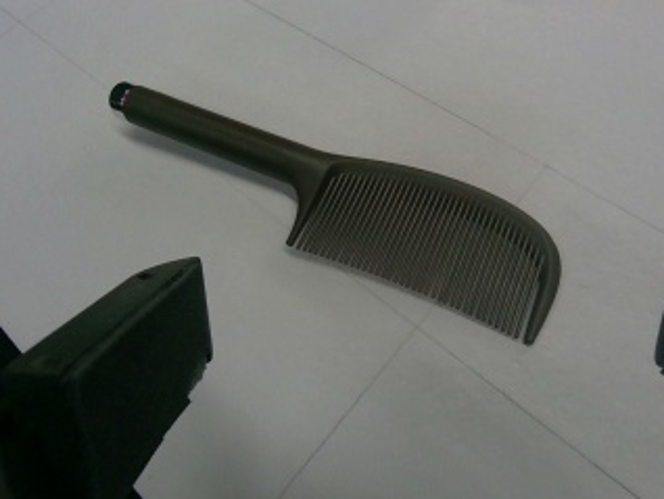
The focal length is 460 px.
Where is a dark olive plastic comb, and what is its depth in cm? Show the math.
Position in the image: (391, 220)
Edges: (111, 104), (557, 288)
Size in pixels = sqrt((557 - 111)^2 + (288 - 104)^2) = 482 px
True size ≈ 21.7 cm
Depth = focal length * true size / size in pixels = 460 * 21.7 / 482 = 20.7 cm
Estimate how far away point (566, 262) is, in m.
0.18
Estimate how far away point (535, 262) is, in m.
0.18
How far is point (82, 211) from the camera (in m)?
0.21
